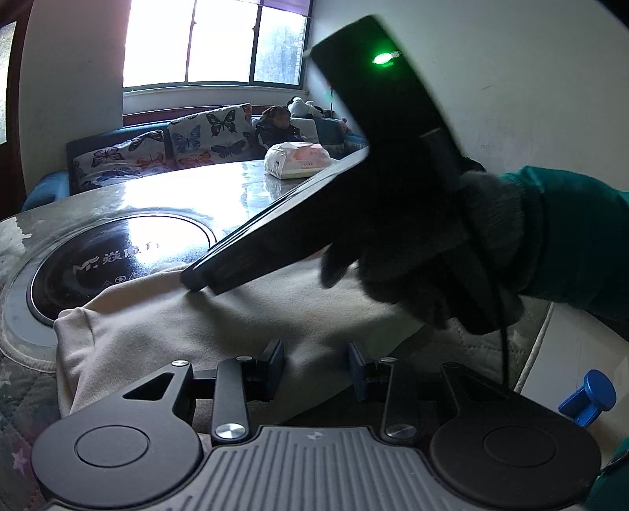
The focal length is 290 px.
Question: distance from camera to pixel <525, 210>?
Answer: Pixel <525, 210> lies at roughly 12.1 centimeters from the camera.

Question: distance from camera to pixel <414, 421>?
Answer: Pixel <414, 421> lies at roughly 6.4 centimeters from the camera.

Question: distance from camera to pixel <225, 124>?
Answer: Pixel <225, 124> lies at roughly 173.9 centimeters from the camera.

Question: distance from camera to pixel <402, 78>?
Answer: Pixel <402, 78> lies at roughly 8.4 centimeters from the camera.

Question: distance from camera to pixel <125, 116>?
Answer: Pixel <125, 116> lies at roughly 166.1 centimeters from the camera.

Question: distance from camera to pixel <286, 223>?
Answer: Pixel <286, 223> lies at roughly 11.1 centimeters from the camera.

